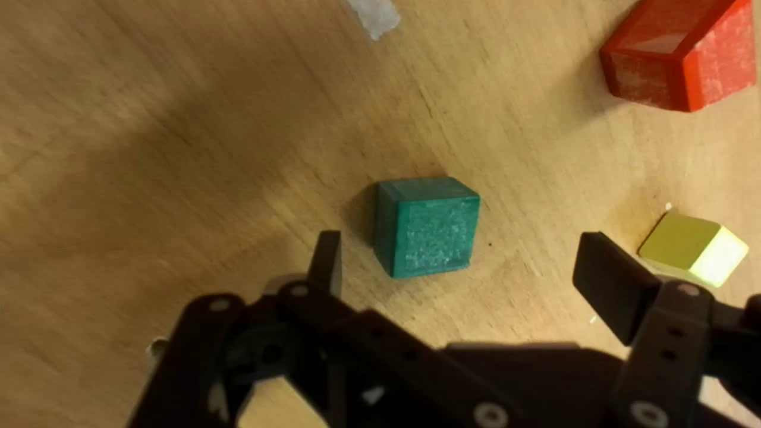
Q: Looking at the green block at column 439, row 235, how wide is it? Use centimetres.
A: Something like 4.1 centimetres.
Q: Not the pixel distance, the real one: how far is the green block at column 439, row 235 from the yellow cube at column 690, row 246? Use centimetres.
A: 14.3 centimetres or so.
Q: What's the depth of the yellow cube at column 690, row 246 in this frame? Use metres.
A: Around 0.218 metres.
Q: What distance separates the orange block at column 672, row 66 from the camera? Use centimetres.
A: 16.0 centimetres, roughly.
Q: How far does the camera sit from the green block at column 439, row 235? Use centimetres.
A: About 16.5 centimetres from the camera.
